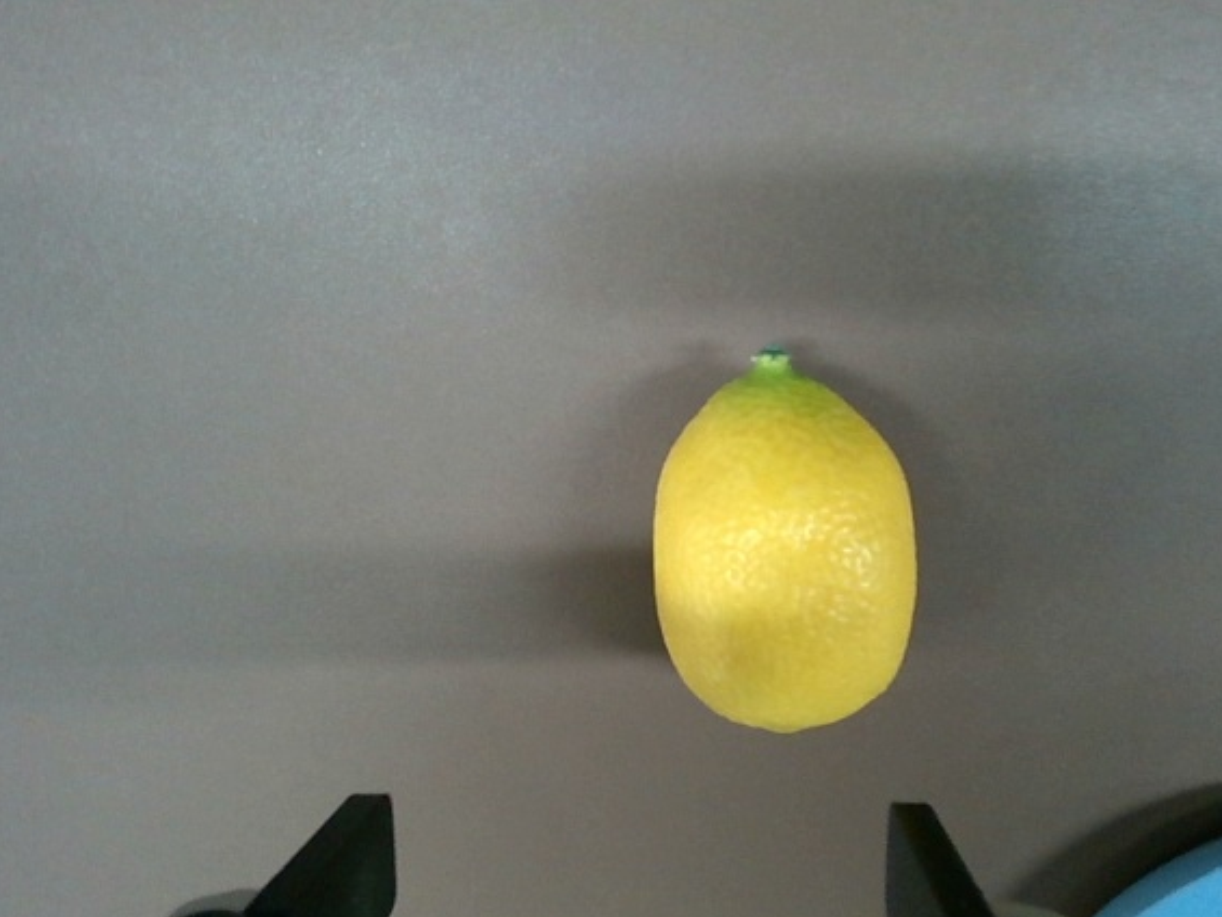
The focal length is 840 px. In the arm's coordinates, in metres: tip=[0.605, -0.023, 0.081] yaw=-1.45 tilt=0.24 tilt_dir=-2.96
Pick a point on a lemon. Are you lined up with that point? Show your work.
Lemon: pixel (788, 550)
Going straight down, the gripper lands at: (654, 641)
Gap right in the image ≈ 0.032 m
Gap up in the image ≈ 0.049 m
Image right, in the arm's axes = (cos(yaw), sin(yaw)) = (cos(-1.45), sin(-1.45)) = (0.121, -0.993)
Image up, in the arm's axes = (-sin(yaw), cos(yaw)) = (0.993, 0.121)
Move = gap right × image right + gap up × image up = 0.032 × (0.121, -0.993) + 0.049 × (0.993, 0.121) = (0.053, -0.026) m
Goal = tip + move = (0.605, -0.023) + (0.053, -0.026) = (0.658, -0.049) m
Length of the move = √(0.053² + (-0.026)²) = 0.059 m
Lined up (within 0.02 m)? 0.059 ≥ 0.02, so no
